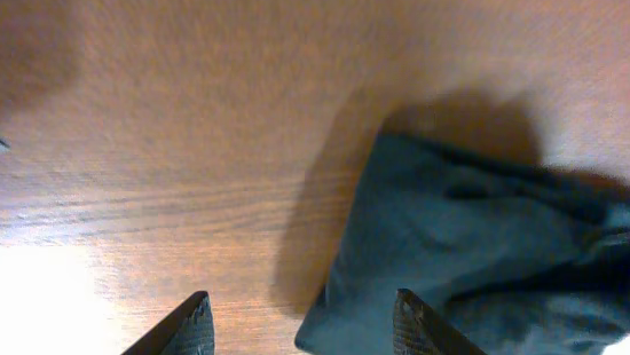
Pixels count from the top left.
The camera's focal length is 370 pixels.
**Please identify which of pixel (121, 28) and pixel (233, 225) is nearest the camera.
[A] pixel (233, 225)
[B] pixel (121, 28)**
B

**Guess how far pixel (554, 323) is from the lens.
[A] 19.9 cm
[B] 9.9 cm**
A

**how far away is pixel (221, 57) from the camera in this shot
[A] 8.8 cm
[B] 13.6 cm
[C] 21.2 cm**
C

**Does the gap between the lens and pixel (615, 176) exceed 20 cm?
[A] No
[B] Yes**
B

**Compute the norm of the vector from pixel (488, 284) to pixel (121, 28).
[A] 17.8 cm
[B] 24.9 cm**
B

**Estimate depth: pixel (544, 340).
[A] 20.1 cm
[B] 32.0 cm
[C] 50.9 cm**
A

